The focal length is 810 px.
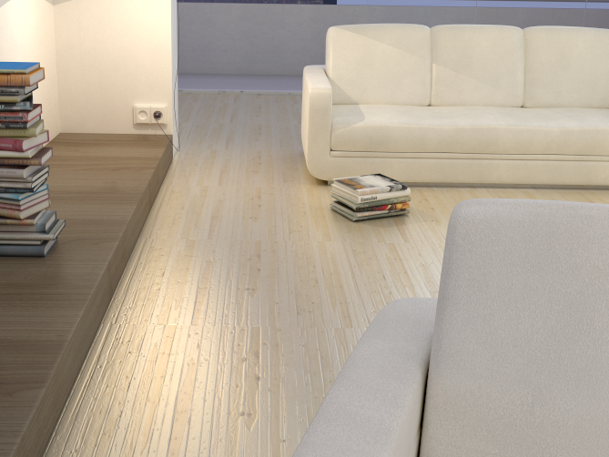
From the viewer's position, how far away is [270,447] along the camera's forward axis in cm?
216

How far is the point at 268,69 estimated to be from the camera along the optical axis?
8.58m

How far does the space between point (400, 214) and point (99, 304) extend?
5.97 feet

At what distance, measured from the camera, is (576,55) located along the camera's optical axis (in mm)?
5039

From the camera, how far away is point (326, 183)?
183 inches

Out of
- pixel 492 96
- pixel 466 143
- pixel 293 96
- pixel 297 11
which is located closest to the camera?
pixel 466 143

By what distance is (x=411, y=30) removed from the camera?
16.4 feet

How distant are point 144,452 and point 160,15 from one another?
3295 mm

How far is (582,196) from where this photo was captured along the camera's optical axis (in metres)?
4.57

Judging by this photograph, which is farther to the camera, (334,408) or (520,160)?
(520,160)

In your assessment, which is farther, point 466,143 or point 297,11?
point 297,11

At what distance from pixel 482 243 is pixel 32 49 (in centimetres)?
359

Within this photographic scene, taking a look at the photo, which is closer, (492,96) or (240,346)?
(240,346)

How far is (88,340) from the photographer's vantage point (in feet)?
8.53

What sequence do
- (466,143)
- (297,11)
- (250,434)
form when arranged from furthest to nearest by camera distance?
1. (297,11)
2. (466,143)
3. (250,434)

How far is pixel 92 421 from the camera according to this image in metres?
2.23

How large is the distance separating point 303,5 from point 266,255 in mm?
5459

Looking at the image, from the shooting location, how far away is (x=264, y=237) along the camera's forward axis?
3.74 metres

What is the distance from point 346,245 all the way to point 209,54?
533cm

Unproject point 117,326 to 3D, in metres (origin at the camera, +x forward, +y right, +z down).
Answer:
(2.79, -0.65, 0.34)

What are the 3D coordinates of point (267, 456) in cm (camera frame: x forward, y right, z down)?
(212, -10, 59)

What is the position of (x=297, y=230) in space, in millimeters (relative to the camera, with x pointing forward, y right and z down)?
(3838, -35, 10)

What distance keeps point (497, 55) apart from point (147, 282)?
2.88 meters
